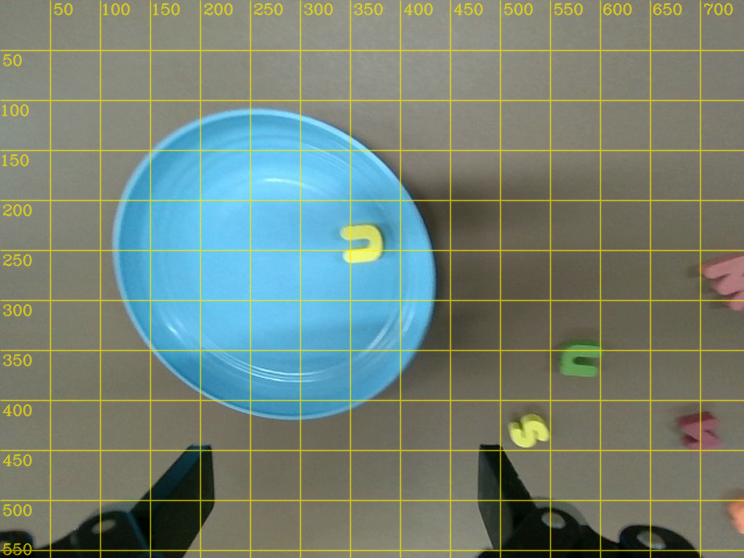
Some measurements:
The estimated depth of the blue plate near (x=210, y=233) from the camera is 11.3 in.
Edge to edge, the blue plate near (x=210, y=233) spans 7.7 in.
